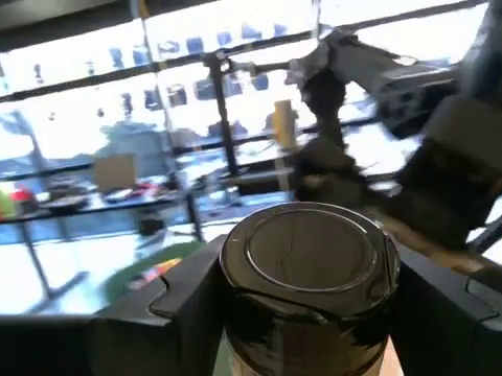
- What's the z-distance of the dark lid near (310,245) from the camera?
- 8.9 centimeters
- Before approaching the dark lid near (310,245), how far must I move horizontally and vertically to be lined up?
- 0.1 centimeters to the right and 1.1 centimeters up
